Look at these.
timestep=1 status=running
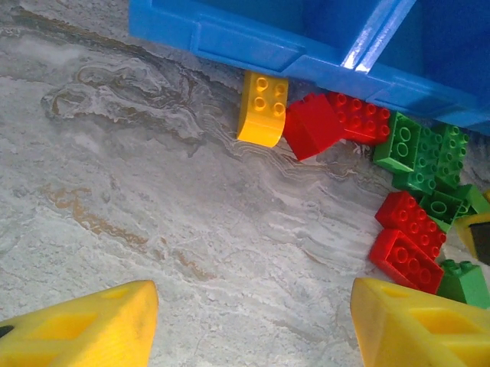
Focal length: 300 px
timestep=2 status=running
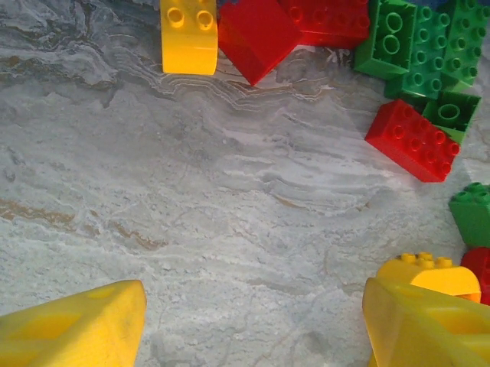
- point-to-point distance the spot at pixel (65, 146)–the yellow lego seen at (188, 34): 0.09 meters
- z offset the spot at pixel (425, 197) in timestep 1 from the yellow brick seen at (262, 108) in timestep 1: 0.07 meters
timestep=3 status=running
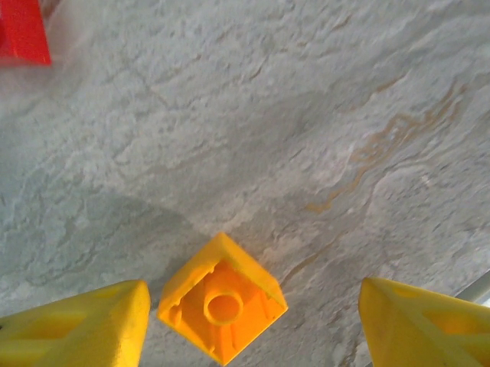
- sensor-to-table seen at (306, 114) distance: 0.11 meters
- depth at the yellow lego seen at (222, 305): 0.10 meters
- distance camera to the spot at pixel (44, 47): 0.09 meters
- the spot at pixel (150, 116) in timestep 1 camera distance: 0.21 meters
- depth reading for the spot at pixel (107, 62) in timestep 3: 0.10 meters
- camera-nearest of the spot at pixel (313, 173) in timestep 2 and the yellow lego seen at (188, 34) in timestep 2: the yellow lego seen at (188, 34) in timestep 2
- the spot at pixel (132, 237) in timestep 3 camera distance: 0.11 meters
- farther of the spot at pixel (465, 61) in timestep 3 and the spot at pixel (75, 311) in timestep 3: the spot at pixel (465, 61) in timestep 3
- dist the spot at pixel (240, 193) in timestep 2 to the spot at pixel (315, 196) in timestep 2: 0.05 meters
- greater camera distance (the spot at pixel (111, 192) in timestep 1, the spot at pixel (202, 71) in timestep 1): the spot at pixel (202, 71) in timestep 1
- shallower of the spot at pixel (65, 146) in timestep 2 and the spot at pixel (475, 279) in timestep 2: the spot at pixel (65, 146) in timestep 2
